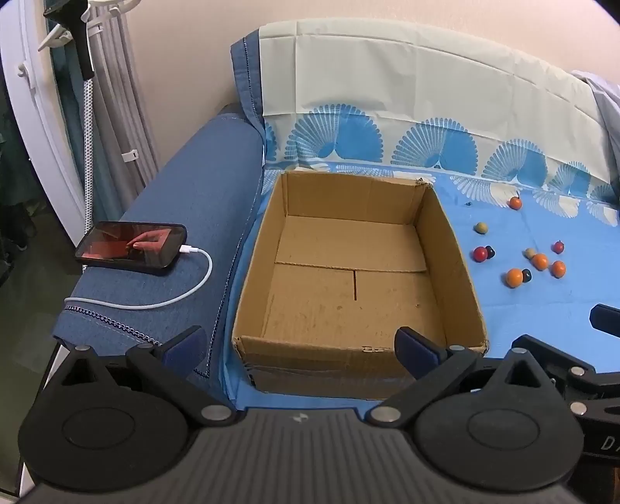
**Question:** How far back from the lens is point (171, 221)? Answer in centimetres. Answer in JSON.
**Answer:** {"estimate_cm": 37.2}

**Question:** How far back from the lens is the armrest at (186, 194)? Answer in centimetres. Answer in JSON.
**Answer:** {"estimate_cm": 42.6}

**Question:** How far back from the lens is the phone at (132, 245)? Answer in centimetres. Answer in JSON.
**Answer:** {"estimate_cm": 31.6}

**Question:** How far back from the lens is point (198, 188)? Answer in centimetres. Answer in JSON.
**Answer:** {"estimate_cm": 44.4}

